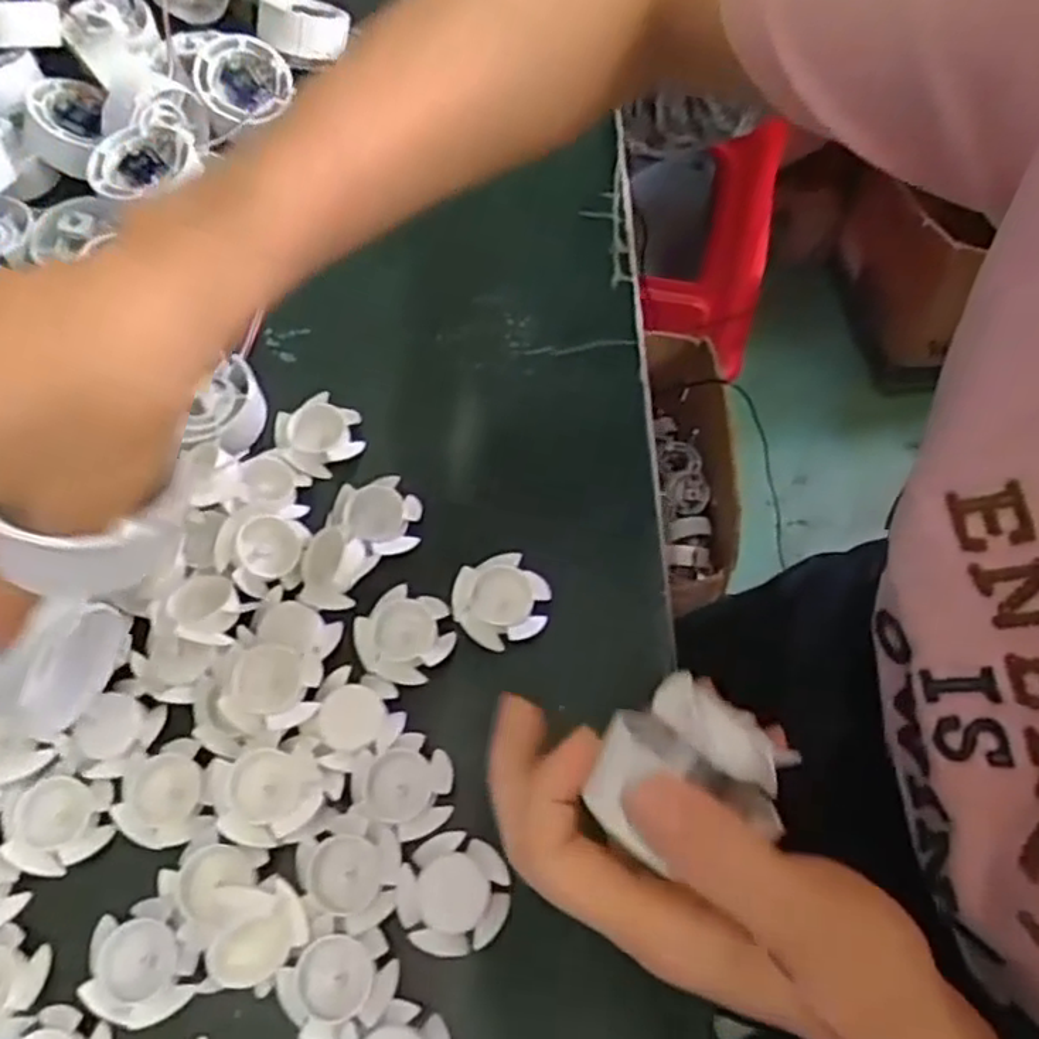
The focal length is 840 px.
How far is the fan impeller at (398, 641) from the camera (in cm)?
36.4
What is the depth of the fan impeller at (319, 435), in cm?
41.2
